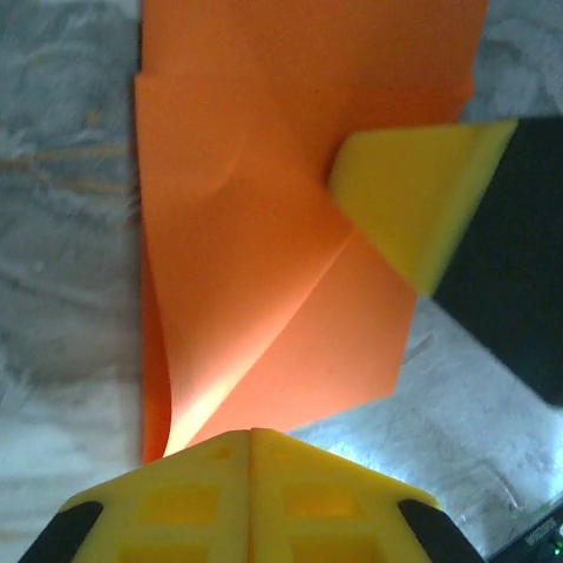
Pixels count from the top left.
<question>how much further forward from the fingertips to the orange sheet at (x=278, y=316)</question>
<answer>3 cm more.</answer>
